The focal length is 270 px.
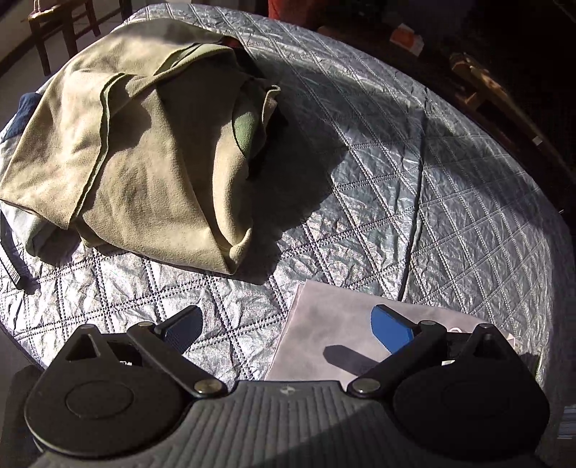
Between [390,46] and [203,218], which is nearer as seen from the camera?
[203,218]

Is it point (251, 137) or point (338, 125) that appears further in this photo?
point (338, 125)

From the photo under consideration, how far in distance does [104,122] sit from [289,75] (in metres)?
0.27

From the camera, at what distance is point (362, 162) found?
0.990 ft

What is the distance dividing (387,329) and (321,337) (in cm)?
11.4

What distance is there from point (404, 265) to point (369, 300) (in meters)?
0.06

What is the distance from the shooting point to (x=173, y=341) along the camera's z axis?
0.10 metres

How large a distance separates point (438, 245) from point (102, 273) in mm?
361

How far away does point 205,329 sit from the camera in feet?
0.68

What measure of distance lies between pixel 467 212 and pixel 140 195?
40.2 cm

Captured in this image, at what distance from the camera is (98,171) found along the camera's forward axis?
19.2 cm

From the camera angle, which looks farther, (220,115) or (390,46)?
(390,46)

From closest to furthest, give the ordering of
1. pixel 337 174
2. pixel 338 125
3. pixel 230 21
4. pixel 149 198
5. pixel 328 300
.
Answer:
pixel 149 198, pixel 328 300, pixel 337 174, pixel 338 125, pixel 230 21

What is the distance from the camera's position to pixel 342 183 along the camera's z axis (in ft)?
0.93

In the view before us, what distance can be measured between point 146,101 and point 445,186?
0.37 meters

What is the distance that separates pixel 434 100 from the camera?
0.40 meters

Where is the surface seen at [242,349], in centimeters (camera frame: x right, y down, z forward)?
(-3.6, 8.6, 20.8)

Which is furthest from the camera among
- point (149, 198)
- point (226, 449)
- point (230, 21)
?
point (230, 21)

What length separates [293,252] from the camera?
0.808ft

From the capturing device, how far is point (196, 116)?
0.675 feet

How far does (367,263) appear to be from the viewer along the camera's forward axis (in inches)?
10.11

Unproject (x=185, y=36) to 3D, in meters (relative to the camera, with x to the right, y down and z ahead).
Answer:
(-0.122, -0.251, 0.234)

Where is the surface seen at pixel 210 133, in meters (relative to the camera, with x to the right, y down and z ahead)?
(-0.067, -0.098, 0.214)
